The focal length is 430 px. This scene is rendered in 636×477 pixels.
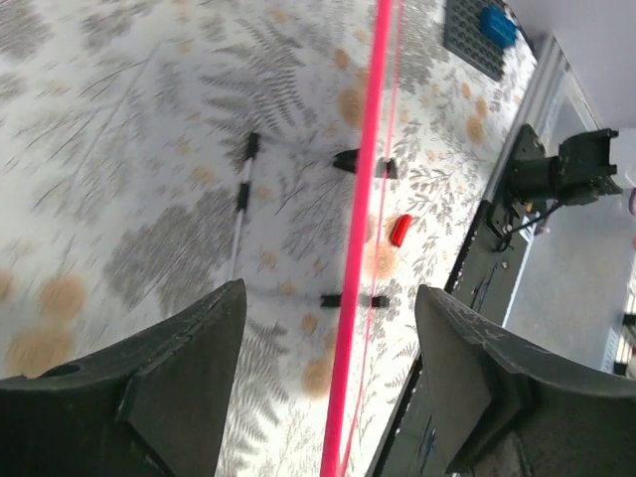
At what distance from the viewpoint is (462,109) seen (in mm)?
585

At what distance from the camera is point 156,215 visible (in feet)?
1.15

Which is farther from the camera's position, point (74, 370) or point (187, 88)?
point (187, 88)

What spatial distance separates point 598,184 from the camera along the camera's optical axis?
523mm

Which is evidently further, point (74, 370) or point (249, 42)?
point (249, 42)

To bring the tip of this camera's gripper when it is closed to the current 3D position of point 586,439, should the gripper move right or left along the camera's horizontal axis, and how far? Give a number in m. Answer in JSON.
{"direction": "right", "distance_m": 0.028}

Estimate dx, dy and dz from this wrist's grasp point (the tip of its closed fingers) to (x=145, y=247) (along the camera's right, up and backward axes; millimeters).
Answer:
(-141, 13, -195)

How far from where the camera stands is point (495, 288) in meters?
0.60

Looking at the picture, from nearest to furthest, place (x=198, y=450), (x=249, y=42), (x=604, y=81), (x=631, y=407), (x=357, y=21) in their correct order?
(x=631, y=407)
(x=198, y=450)
(x=249, y=42)
(x=357, y=21)
(x=604, y=81)

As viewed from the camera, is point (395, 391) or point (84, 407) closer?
point (84, 407)

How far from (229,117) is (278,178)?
0.07 m

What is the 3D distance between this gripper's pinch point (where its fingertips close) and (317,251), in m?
0.29

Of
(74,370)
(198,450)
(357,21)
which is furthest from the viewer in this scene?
(357,21)

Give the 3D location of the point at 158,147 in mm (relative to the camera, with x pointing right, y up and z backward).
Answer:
(-129, 74, -354)

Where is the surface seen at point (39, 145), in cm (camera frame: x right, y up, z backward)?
(-19.6, 6.6, -30.9)

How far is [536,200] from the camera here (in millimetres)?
613

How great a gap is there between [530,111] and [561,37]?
187 millimetres

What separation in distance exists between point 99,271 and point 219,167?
129 millimetres

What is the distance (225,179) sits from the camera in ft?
1.26

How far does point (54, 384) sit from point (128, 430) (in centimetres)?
1.4

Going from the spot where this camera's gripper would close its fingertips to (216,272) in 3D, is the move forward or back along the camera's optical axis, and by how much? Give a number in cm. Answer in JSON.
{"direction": "forward", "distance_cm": 22.7}

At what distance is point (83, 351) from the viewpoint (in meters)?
0.32

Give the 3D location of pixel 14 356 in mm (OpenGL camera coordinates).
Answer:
(-204, -79, -293)

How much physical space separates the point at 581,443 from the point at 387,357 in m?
0.45

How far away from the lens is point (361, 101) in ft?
1.58

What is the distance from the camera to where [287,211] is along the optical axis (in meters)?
0.42

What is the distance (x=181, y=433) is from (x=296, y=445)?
358 mm
